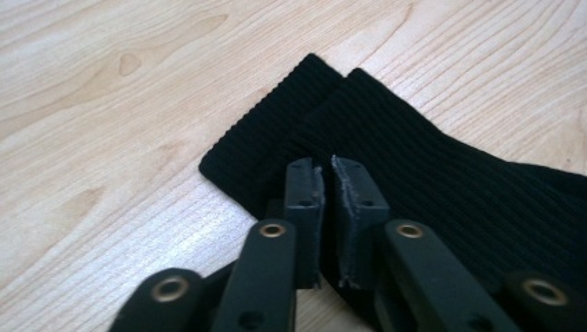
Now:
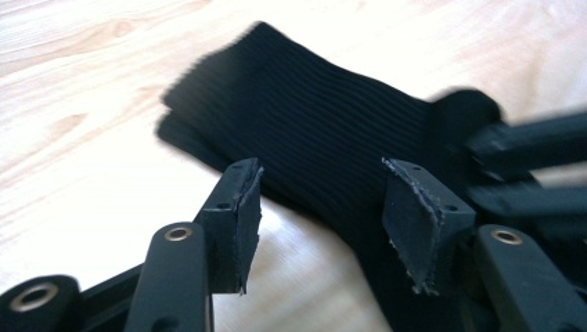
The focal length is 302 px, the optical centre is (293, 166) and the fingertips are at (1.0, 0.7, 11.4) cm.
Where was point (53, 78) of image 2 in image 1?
[58, 139]
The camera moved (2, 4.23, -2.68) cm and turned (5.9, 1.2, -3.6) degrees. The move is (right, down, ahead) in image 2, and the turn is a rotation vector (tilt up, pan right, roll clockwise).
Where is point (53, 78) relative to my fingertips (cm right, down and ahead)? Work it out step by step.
Match in image 1: (58, 139)
Lens distortion: small
Without the rotation = (58, 139) rotated by (-5.9, -1.2, 3.6) degrees = (50, 155)
Disparity in y = 155 − 78 = 77 px
Pixels from centre = 155 − 166 = -11 px
Depth = (focal length × move down − pixels from centre × move ahead) / disparity = (302 × 4.23 − (-11) × (-2.68)) / 77 = (1277.46 − 29.48) / 77 = 1247.98 / 77 = 16.2 cm
Right of the camera ≈ -13.1 cm
Down from the camera ≈ -4.8 cm
From the fingertips = (right, down, depth) − fingertips = (-13.1, -4.8, 16.2) − (1.0, 0.7, 11.4) = (-14.1, -5.5, 4.8) cm
Between the fingers? no
